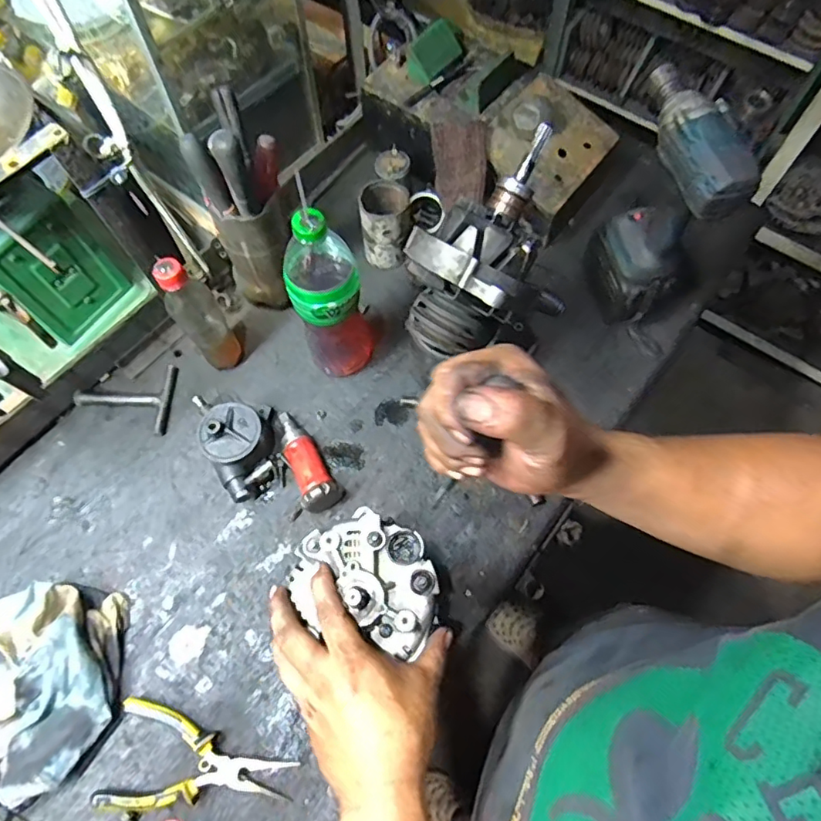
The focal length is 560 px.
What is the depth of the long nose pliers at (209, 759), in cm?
57.6
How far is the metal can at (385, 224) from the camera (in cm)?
78.6
